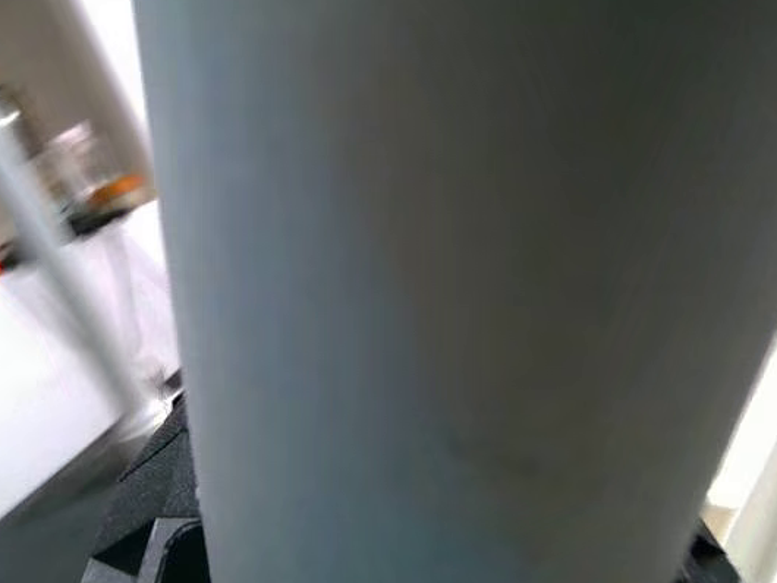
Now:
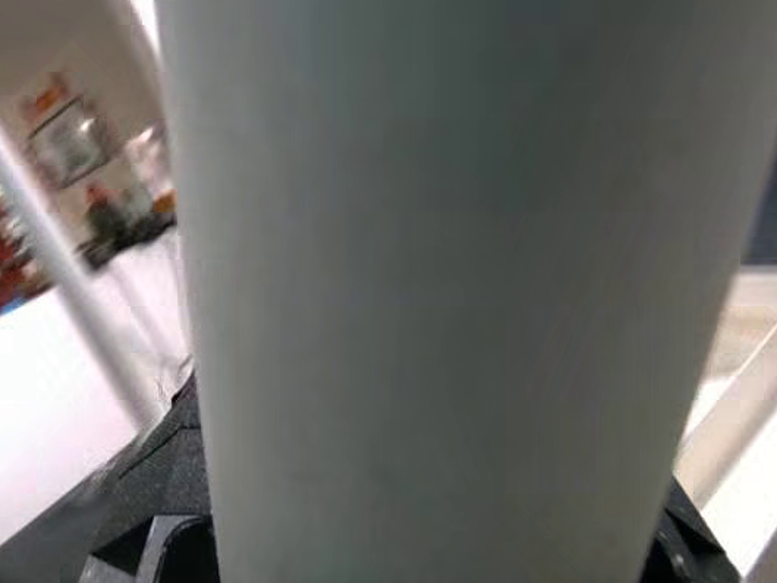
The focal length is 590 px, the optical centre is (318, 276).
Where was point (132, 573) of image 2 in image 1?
on the gripper
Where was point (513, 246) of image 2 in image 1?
out of view
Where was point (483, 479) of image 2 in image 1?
out of view
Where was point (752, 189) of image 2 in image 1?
out of view
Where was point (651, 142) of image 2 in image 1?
out of view
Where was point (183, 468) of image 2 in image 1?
on the gripper
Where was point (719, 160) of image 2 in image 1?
out of view
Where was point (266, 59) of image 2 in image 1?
out of view
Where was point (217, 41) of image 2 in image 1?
out of view
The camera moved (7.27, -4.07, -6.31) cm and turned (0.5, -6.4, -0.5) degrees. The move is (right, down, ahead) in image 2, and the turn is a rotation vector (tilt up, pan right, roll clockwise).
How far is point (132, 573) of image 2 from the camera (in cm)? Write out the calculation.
Same point in image 1: it moves with the camera, so can't triangulate
Depth ~ 6.0 cm
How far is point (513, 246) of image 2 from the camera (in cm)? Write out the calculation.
Same point in image 1: out of view, so can't triangulate
Depth ~ 4.3 cm
